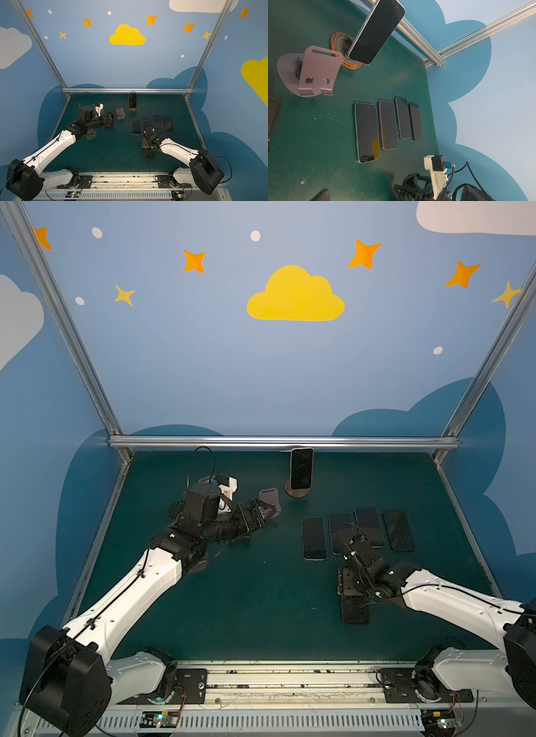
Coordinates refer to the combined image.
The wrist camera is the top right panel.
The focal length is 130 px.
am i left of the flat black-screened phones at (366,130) No.
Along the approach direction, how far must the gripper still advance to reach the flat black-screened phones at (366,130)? Around 0.24 metres to go.
